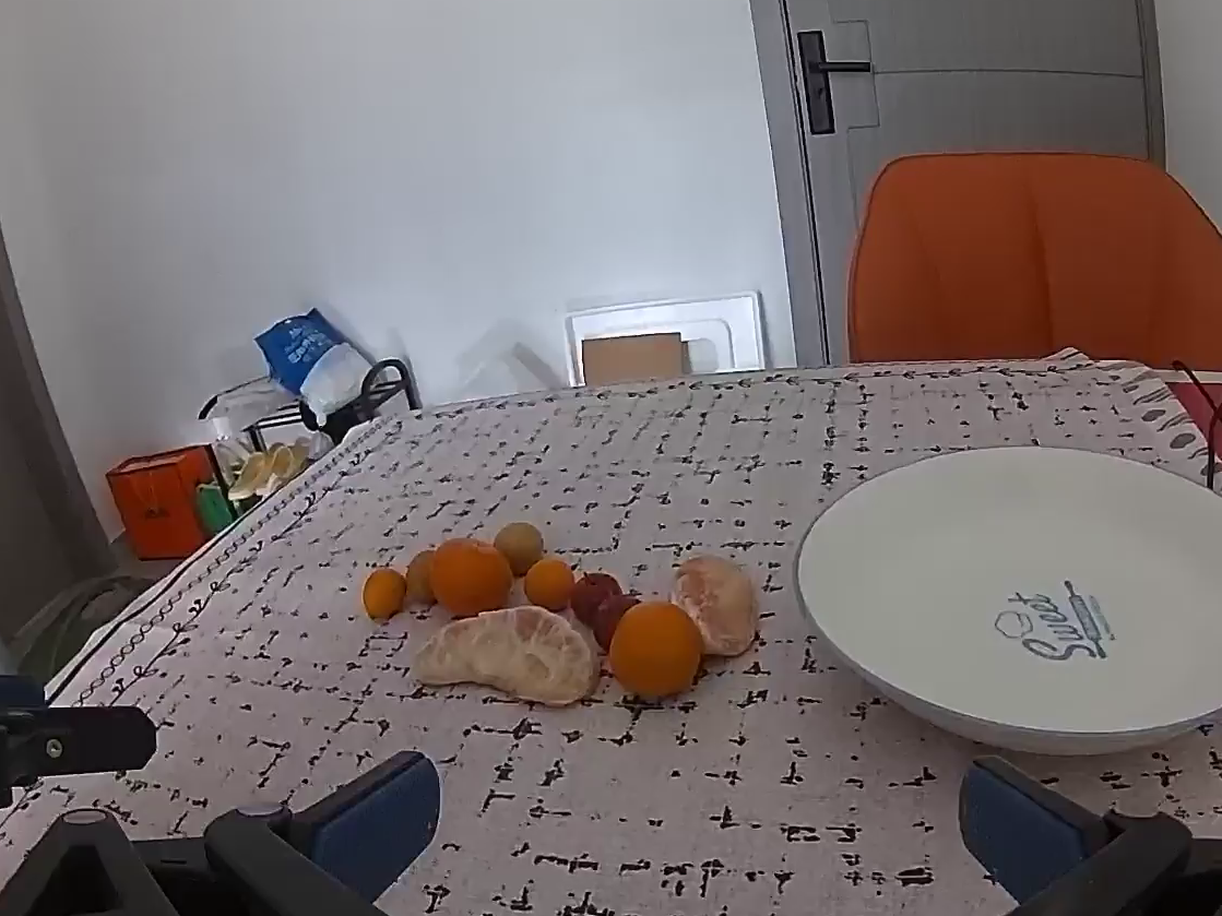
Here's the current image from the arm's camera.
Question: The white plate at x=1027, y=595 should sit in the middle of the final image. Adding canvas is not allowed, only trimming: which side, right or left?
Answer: left

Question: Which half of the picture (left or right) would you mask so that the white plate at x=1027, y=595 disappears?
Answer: right

